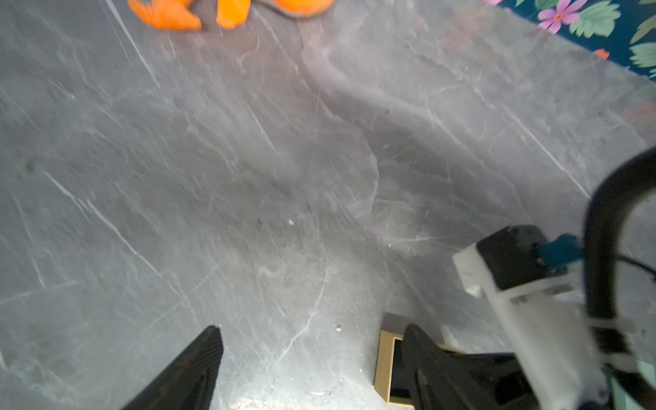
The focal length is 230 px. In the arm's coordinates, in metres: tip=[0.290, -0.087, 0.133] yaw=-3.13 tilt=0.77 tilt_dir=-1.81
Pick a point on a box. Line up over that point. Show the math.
Box: at (385, 366)
Spot straight below the gripper: (285, 302)
Error right in the picture ~ 0.087 m
Error up in the picture ~ -0.050 m
Picture right, in the arm's axes = (cos(yaw), sin(yaw)) = (cos(-3.13), sin(-3.13)) = (-1.000, -0.012)
Picture up, in the arm's axes = (-sin(yaw), cos(yaw)) = (0.012, -1.000)
Move = error right * picture right + error up * picture up = 0.087 * (-1.000, -0.012) + (-0.050) * (0.012, -1.000) = (-0.088, 0.049) m
Goal = tip + move = (0.290, -0.087) + (-0.088, 0.049) = (0.202, -0.038) m
Distance to move = sqrt((-0.088)**2 + 0.049**2) = 0.101 m
Lined up before moving (within 0.02 m)? 0.101 >= 0.02, so no
